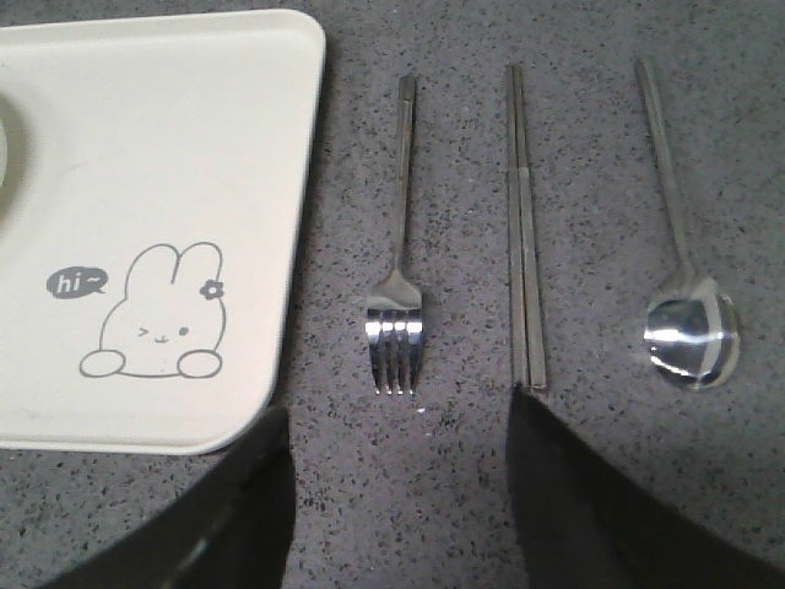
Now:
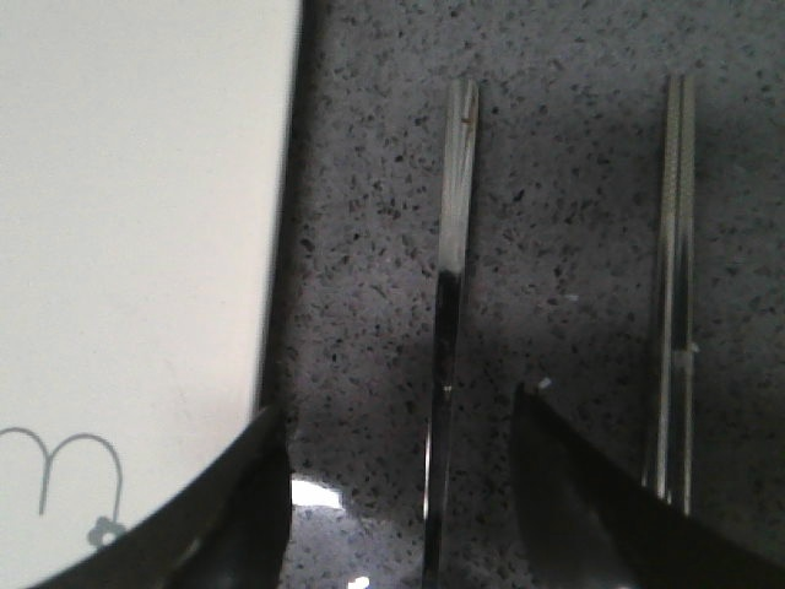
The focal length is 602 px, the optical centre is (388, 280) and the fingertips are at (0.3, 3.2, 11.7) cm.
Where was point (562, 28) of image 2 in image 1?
[454, 55]
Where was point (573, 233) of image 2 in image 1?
[466, 132]
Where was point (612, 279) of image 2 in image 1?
[487, 148]
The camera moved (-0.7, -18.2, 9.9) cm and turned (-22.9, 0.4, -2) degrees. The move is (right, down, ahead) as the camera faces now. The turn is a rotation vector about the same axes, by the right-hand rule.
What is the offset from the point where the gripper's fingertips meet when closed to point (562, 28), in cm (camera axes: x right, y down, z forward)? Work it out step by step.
In image 1: (454, 55)
Lens distortion: small
Corrected for the turn = (454, 55) rotated by (22.9, -0.4, 2) degrees = (483, -285)
Disparity in y = -285 - 28 = -313 px
Pixels from centre = -285 - 280 = -565 px
Depth = (focal length * move down - pixels from centre * move ahead) / disparity = (602 * (-18.2) - (-565) * 9.9) / (-313) = (-10956.4 - (-5593.5)) / (-313) = -5362.9 / (-313) = 17.1 cm
Right of the camera: about 4.8 cm
Down from the camera: about -7.0 cm
Offset = (right, down, depth) - fingertips = (4.8, -7.0, 17.1) - (0.3, 3.2, 11.7) = (4.5, -10.2, 5.4) cm
Between the fingers? no
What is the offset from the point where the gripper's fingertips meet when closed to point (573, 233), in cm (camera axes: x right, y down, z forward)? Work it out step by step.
In image 1: (466, 132)
Lens distortion: small
Corrected for the turn = (466, 132) rotated by (22.9, -0.4, 2) degrees = (489, -165)
Disparity in y = -165 - 233 = -398 px
Pixels from centre = -165 - 280 = -445 px
Depth = (focal length * move down - pixels from centre * move ahead) / disparity = (602 * (-18.2) - (-445) * 9.9) / (-398) = (-10956.4 - (-4405.5)) / (-398) = -6550.9 / (-398) = 16.5 cm
Right of the camera = (x - centre x) * depth / focal length = (573 - 388) * 16.5 / 602 = 5.1 cm
Down from the camera = (y - centre y) * depth / focal length = (233 - 280) * 16.5 / 602 = -1.3 cm
Offset = (right, down, depth) - fingertips = (5.1, -1.3, 16.5) - (0.3, 3.2, 11.7) = (4.8, -4.5, 4.8) cm
Between the fingers? no
